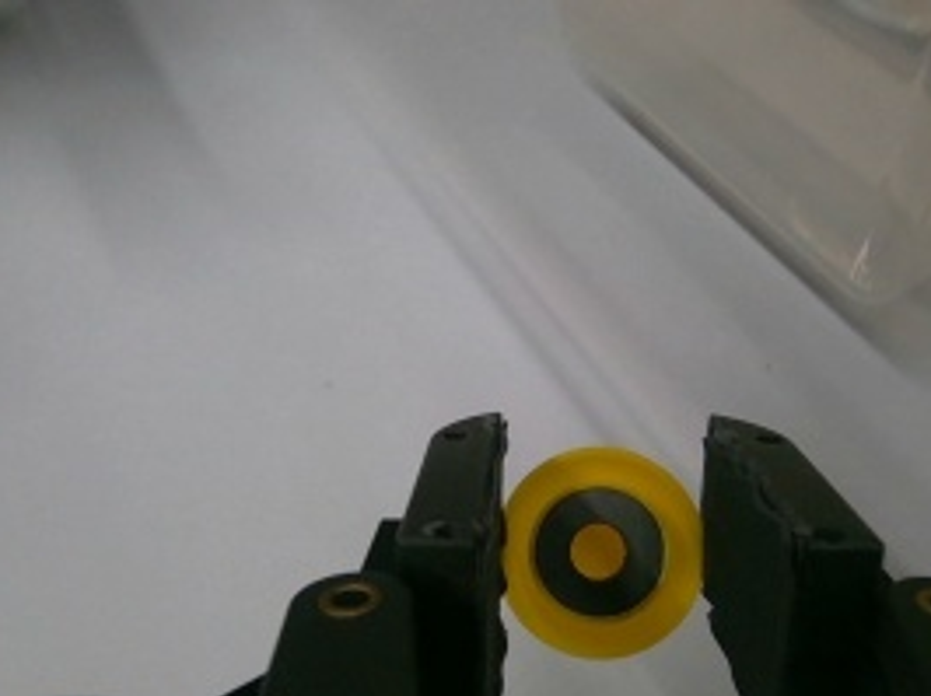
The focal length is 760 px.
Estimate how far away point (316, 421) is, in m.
0.185
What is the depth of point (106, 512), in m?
0.183
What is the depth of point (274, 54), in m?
0.257
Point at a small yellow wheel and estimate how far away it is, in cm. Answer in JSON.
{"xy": [603, 550], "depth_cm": 8.8}
